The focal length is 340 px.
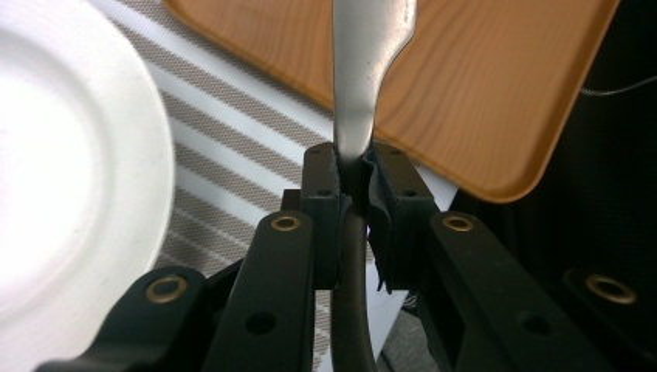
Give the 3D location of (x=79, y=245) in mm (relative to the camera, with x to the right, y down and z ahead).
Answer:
(-124, 30, 167)

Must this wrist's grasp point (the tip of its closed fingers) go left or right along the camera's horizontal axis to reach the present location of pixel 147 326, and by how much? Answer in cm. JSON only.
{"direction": "left", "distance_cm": 3.8}

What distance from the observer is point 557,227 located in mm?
243

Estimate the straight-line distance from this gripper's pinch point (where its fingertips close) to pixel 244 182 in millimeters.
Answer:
106

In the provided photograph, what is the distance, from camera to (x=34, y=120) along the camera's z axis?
6.89 inches

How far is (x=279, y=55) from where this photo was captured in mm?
205

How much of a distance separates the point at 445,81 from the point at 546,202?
0.120 metres

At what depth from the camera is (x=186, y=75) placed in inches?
7.85

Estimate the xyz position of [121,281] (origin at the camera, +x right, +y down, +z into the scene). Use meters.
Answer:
(-0.096, 0.045, 0.156)

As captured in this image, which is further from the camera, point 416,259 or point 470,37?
point 470,37

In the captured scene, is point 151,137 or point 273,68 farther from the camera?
point 273,68

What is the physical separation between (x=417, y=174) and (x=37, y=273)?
191 millimetres

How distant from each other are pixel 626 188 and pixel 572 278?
23.2cm

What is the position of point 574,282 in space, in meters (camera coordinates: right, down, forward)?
(0.045, 0.018, 0.060)

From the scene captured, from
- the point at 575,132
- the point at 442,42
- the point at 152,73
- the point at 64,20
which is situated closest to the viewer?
the point at 64,20

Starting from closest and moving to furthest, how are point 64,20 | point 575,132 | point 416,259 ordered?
point 416,259
point 64,20
point 575,132

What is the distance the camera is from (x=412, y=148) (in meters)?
0.213

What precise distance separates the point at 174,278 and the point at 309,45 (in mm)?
180

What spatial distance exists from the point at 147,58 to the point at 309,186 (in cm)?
16.9

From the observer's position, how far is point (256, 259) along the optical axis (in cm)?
6.5

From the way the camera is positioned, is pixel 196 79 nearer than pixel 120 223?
No

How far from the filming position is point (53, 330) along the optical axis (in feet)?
0.506

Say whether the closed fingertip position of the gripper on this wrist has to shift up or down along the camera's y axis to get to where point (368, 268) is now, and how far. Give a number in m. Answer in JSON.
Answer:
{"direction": "down", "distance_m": 0.045}

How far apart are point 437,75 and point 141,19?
18.7 centimetres

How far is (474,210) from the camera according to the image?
9.04 inches

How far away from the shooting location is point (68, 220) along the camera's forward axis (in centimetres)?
17.2

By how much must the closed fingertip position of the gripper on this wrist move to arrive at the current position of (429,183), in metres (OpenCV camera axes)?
(0.054, -0.008, 0.100)
